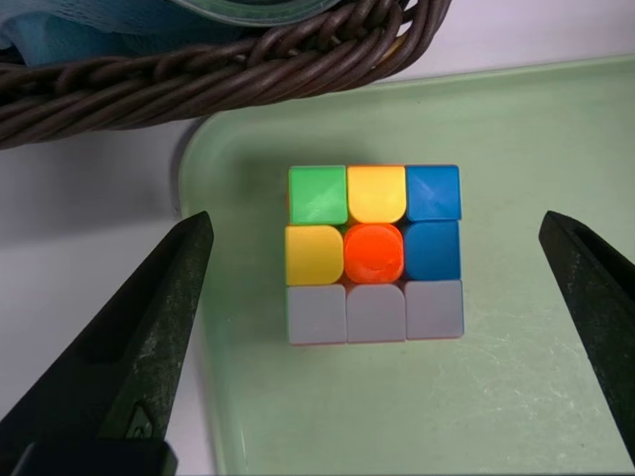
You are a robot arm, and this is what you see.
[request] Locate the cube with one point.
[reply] (374, 253)
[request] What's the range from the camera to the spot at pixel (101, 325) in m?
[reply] 0.082 metres.
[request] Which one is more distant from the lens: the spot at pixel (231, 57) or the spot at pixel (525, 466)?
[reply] The spot at pixel (525, 466).
